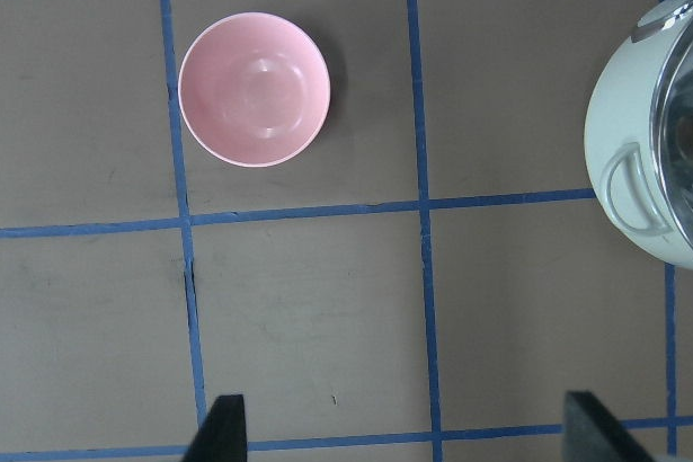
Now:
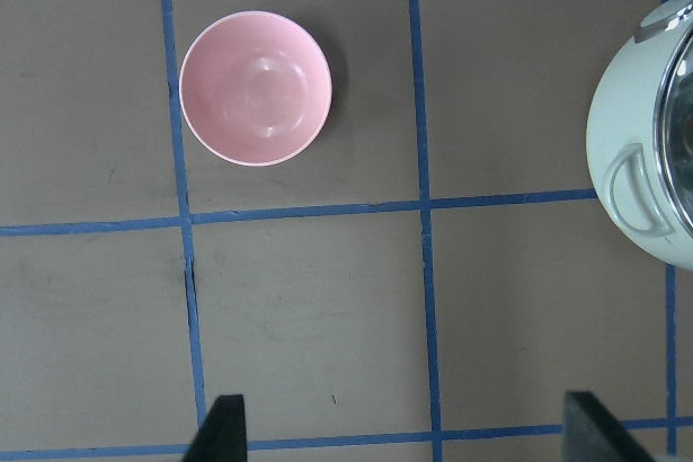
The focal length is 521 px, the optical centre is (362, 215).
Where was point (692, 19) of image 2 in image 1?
[688, 19]
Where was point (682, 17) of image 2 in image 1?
[678, 16]
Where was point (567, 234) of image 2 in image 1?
[566, 234]
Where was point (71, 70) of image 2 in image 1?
[71, 72]
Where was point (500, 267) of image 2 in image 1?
[499, 267]
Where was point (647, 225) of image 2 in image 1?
[645, 225]
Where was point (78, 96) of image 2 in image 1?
[77, 98]
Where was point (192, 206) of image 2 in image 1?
[191, 208]
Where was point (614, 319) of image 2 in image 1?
[614, 318]
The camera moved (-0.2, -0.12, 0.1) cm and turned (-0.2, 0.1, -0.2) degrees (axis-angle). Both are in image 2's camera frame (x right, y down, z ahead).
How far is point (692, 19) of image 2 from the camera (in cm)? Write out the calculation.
Match in image 1: (688, 19)
Lens distortion: small
Corrected for the turn = (688, 19) rotated by (0.2, -0.1, 0.2) degrees = (688, 18)
Shift in x = 688 - 692 = -4 px, too small to triangulate
Estimated depth ≈ 37.3 cm
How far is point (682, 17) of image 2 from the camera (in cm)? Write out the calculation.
Match in image 1: (678, 16)
Lens distortion: small
Corrected for the turn = (678, 16) rotated by (0.2, -0.1, 0.2) degrees = (678, 15)
Shift in x = 678 - 682 = -4 px, too small to triangulate
Estimated depth ≈ 38.7 cm
